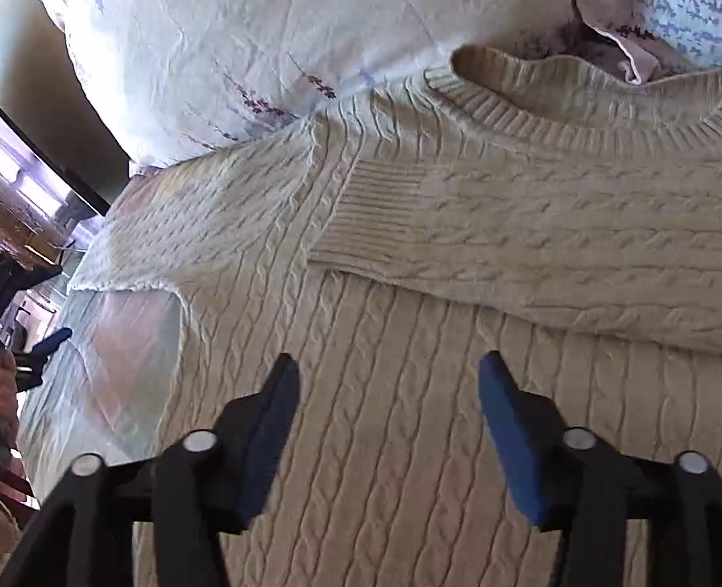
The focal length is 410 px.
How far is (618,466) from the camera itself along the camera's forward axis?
6.4 centimetres

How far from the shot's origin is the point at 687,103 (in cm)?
15.9

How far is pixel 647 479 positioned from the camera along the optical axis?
0.063 meters

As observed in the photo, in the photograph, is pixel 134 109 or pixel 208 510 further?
pixel 134 109

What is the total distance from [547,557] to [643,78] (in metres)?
0.248

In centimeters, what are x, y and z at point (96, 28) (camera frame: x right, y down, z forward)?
(-27.9, -26.3, 28.8)

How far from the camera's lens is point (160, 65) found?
30.6cm

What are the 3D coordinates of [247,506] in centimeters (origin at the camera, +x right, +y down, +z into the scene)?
(-2.3, 4.2, 7.1)

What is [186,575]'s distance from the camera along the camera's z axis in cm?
4.9

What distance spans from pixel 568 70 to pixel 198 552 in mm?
269

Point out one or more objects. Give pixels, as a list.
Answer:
- collar (592,115)
- cream cable-knit sweater (426,480)

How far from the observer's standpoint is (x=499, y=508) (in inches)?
4.97

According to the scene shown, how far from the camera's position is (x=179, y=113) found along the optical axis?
0.352m

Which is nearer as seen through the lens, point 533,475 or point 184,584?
point 184,584

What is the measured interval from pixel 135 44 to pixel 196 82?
8.3 centimetres

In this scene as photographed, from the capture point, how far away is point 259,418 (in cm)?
9.0

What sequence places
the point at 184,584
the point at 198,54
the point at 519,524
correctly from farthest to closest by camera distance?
the point at 198,54 > the point at 519,524 > the point at 184,584

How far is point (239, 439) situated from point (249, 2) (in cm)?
28.4
